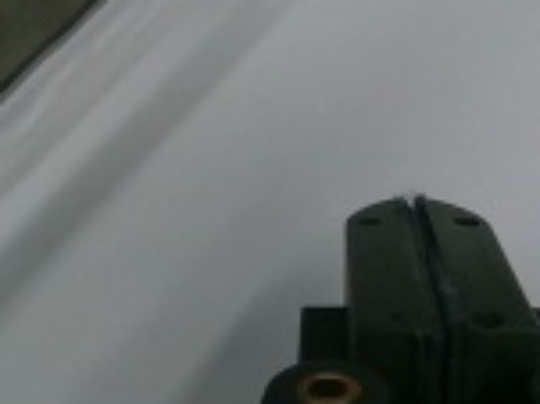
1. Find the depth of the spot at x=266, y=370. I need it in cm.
12 centimetres or so.
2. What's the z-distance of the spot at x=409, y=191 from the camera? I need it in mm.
It's about 135 millimetres away.
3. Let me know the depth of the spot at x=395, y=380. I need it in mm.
Around 76 millimetres.
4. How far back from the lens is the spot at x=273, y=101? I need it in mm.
It's roughly 146 millimetres from the lens.
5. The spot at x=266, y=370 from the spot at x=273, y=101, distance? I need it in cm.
roughly 5 centimetres
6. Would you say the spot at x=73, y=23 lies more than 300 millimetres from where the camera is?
No
